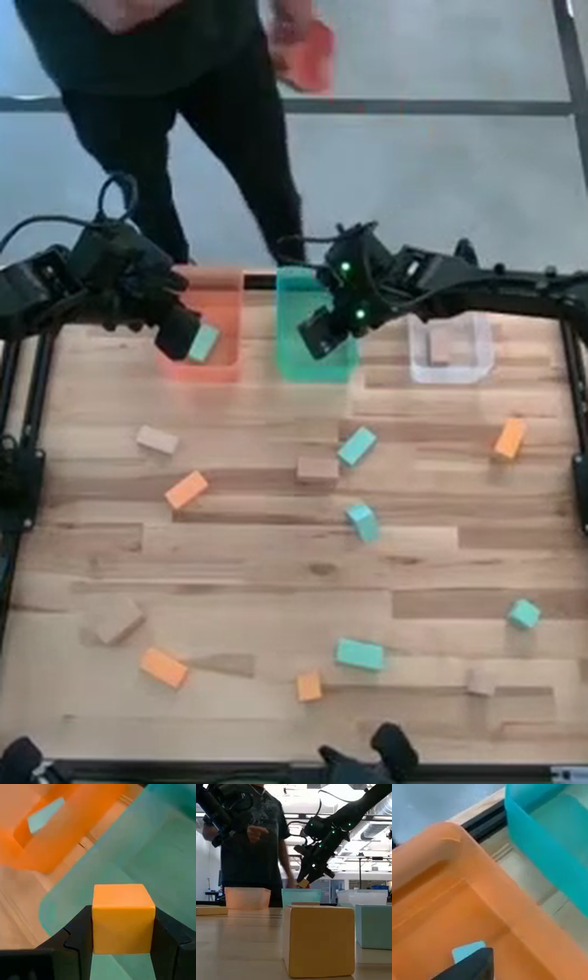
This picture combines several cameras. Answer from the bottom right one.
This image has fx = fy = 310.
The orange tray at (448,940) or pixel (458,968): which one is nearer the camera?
Pixel (458,968)
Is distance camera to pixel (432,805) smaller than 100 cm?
No
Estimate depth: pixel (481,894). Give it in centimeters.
31.5 cm
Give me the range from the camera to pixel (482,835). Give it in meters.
0.345 m
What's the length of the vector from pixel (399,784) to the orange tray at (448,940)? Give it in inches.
53.8 in
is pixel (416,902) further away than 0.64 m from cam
No
